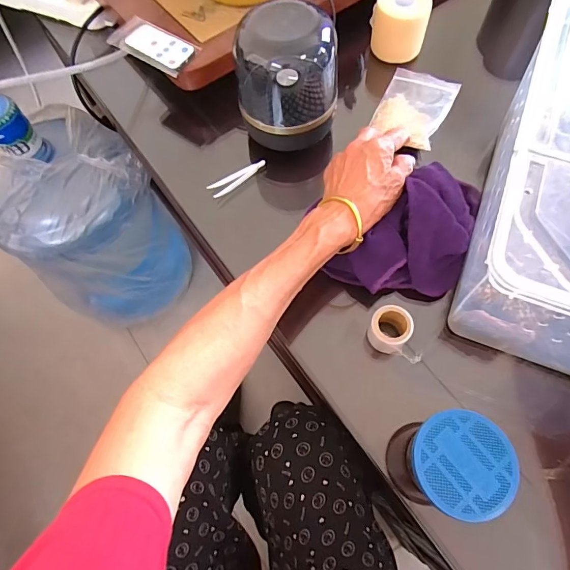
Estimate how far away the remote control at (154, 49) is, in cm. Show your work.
Edges: (131, 32), (186, 63)
Physical size across the line of sight: about 7.4 cm
Size in pixels = sqrt((186 - 131)^2 + (63 - 32)^2) = 63 px
Focal length: about 400 px
Distance = focal length * physical size / size in pixels = 400 * 7.4 / 63 = 47.0 cm
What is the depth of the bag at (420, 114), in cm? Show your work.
Edges: (439, 78), (405, 147)
Physical size across the line of sight: about 9.1 cm
Size in pixels = sqrt((439 - 405)^2 + (147 - 78)^2) = 77 px
Distance = focal length * physical size / size in pixels = 400 * 9.1 / 77 = 47.3 cm
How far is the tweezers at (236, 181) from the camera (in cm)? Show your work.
Edges: (208, 189), (265, 160)
Physical size across the line of sight: about 7.3 cm
Size in pixels = sqrt((265 - 208)^2 + (189 - 160)^2) = 64 px
Distance = focal length * physical size / size in pixels = 400 * 7.3 / 64 = 45.6 cm
